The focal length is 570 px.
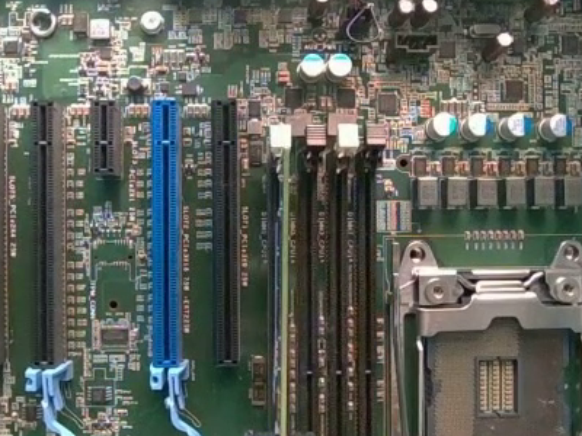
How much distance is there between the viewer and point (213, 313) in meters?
0.199

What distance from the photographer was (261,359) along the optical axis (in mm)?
201

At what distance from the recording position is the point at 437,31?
208 mm

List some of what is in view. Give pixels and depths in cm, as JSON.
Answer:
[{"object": "empty CPU socket", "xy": [496, 375], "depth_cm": 20.6}, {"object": "ram", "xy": [284, 295], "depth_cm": 19.6}]

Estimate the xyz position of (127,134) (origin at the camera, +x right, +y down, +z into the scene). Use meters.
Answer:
(-0.058, -0.029, 0.200)

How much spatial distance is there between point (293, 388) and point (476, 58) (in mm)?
135

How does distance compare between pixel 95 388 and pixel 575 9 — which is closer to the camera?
pixel 95 388

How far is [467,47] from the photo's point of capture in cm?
21.2

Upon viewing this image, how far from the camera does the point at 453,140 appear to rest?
0.688 feet

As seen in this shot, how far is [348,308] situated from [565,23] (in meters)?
0.131

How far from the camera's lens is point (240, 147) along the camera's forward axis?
0.202m

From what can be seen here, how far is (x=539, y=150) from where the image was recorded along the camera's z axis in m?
0.212

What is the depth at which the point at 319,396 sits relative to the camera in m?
0.200

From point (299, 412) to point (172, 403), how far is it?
4.5 cm

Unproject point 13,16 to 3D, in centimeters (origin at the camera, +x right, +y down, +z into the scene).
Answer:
(-9.8, -7.1, 19.7)

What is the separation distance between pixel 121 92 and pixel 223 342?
0.095 meters
